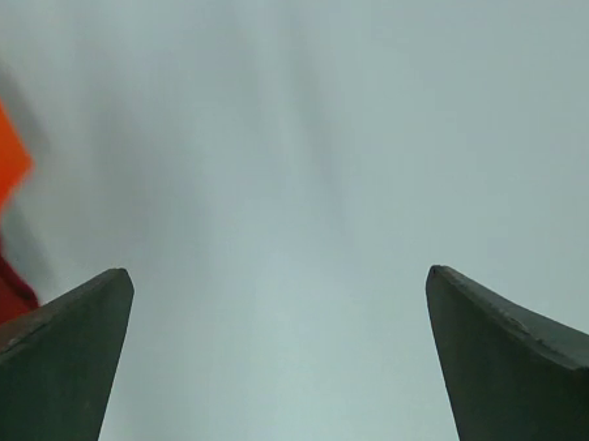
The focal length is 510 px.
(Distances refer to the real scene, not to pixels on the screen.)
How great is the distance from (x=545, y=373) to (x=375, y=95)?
26.7cm

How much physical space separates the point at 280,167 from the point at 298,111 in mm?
38

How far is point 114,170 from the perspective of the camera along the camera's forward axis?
0.328 metres

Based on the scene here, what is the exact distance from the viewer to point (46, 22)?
12.85 inches

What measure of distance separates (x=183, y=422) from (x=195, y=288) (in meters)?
0.088

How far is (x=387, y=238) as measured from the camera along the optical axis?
13.07 inches

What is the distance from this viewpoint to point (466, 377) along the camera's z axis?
0.397 ft

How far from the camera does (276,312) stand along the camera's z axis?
331 millimetres

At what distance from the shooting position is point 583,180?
0.335 metres

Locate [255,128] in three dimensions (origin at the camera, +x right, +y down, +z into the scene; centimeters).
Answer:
(-2.5, -5.9, 32.9)

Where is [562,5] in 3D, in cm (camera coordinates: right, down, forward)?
(17.4, -13.9, 33.2)

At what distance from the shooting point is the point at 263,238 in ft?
1.083

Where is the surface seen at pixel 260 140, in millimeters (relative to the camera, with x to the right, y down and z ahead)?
(-22, -52, 329)

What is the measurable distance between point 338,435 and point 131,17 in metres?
0.304

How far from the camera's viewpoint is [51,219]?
328mm

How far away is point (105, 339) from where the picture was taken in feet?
0.416

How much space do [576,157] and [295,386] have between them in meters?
0.236

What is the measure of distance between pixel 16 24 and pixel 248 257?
0.215 metres
